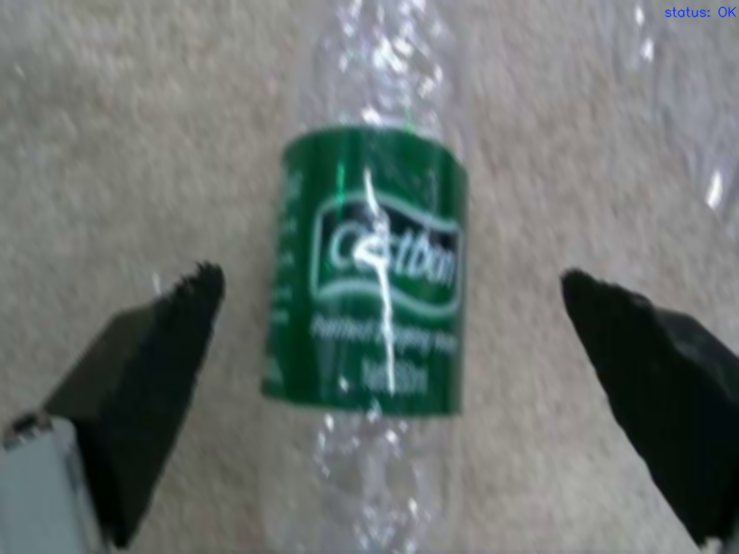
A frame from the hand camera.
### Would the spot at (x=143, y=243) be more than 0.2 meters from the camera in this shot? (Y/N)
N.

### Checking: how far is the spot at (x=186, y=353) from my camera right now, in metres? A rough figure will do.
0.10 meters.

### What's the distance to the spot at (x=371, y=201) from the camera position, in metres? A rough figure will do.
0.11 meters.

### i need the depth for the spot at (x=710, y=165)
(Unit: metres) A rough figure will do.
0.24 meters.

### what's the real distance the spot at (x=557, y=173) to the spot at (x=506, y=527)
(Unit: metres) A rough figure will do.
0.12 meters.

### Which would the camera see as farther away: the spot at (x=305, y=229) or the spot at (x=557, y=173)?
The spot at (x=557, y=173).

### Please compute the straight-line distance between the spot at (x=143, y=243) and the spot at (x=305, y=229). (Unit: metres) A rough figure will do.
0.06 meters.

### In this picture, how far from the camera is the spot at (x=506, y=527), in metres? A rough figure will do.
0.18 meters.

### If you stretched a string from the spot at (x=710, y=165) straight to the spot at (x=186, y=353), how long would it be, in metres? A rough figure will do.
0.29 meters.

